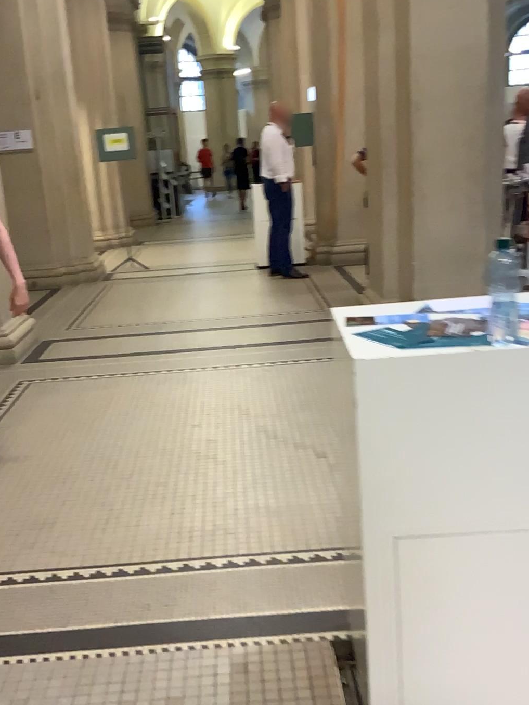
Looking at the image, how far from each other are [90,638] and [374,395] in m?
1.38

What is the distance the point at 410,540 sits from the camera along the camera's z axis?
72.0 inches

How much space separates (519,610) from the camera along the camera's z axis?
6.11 feet

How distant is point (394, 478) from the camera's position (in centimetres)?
179

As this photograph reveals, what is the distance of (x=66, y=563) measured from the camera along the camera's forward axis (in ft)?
9.94

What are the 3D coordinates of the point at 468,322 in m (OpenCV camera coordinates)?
(0.48, -0.07, 1.98)

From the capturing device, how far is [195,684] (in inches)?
90.6

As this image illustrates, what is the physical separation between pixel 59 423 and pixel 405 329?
306 centimetres

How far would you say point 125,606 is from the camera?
2.72 metres

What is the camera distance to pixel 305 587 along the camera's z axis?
277 cm

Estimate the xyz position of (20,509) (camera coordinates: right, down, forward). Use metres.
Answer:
(-1.06, 0.68, 3.53)

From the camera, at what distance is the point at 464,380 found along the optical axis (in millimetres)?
1740

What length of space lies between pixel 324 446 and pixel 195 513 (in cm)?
89

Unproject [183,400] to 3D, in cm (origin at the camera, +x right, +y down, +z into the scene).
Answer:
(-48, 28, 489)

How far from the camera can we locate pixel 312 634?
2508 mm
